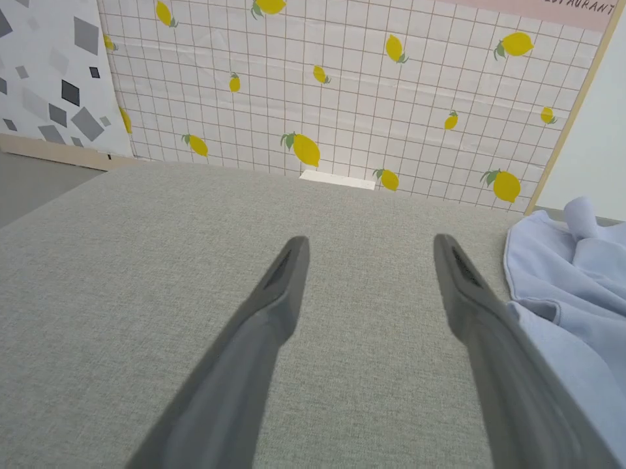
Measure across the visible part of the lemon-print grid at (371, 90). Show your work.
Physical size ≈ 123.9 cm
Opposite edges: (112, 54), (565, 118)
Apparent size = √((565 − 112)² + (118 − 54)²) = 457 px
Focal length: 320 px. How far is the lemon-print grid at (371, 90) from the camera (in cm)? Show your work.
Depth = focal length × physical size / apparent size = 320 × 123.9 / 457 = 86.8 cm
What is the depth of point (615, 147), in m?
0.978
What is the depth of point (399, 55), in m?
0.780
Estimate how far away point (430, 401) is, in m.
0.191
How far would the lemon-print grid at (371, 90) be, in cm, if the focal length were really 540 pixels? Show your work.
Depth = focal length × physical size / apparent size = 540 × 123.9 / 457 = 146.4 cm
